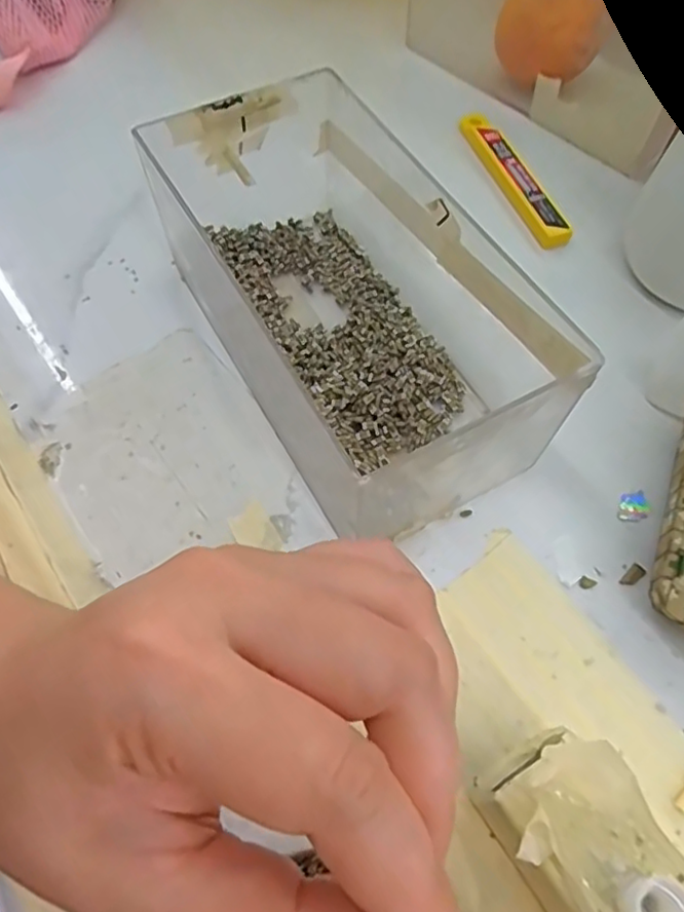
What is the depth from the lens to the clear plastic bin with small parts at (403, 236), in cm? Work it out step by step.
Edge pixels: (251, 89), (493, 489)
Real size across the view ≈ 19.1 cm
Apparent size = √((493 - 251)² + (489 - 89)²) = 468 px
Focal length ≈ 640 px
Depth = focal length × real size / apparent size = 640 × 19.1 / 468 = 26.1 cm
